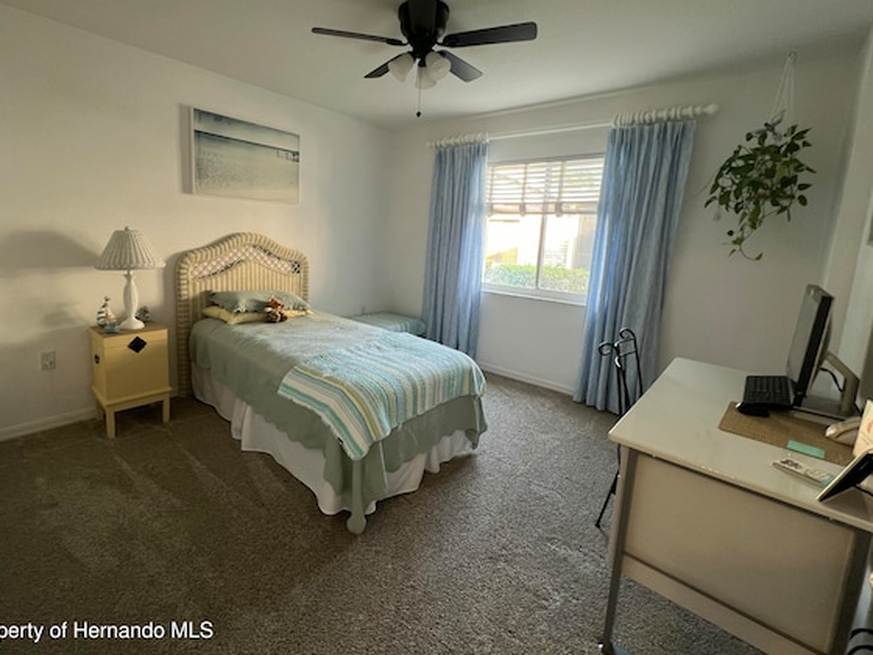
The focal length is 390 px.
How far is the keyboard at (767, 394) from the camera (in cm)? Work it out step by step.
Opposite edges: (742, 392), (794, 392)
Actual size ≈ 20.7 cm
Size in pixels = 794 - 742 = 52 px
Depth = focal length * actual size / size in pixels = 390 * 20.7 / 52 = 155.2 cm
